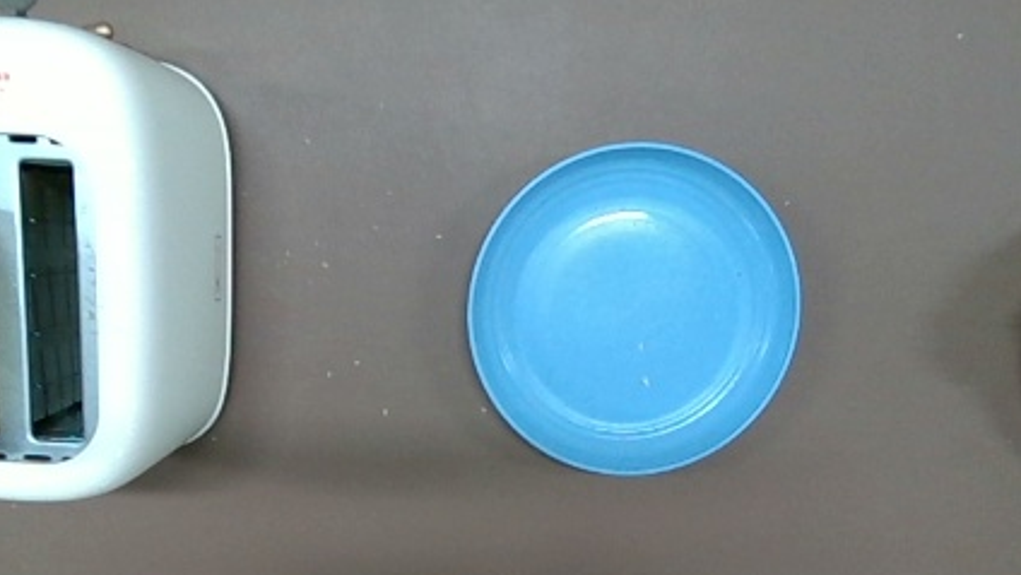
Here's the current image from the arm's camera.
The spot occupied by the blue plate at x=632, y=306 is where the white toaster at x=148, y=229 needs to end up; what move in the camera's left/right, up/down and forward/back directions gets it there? right by 25.3 centimeters; down by 1.7 centimeters; forward by 14.4 centimeters
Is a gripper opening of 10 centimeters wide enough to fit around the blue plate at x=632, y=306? no
